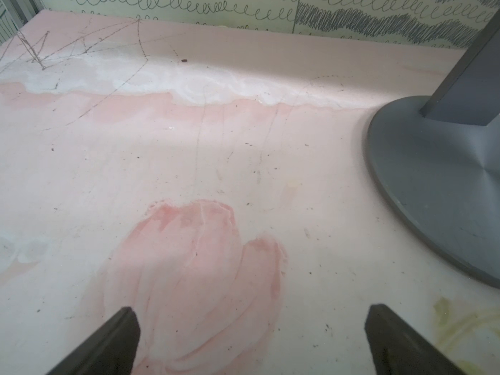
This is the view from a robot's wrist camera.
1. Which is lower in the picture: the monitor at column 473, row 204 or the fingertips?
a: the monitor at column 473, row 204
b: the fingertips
b: the fingertips
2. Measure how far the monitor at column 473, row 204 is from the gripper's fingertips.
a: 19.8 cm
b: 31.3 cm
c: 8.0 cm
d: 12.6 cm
a: 19.8 cm
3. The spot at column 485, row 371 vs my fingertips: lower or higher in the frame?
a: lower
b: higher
a: lower
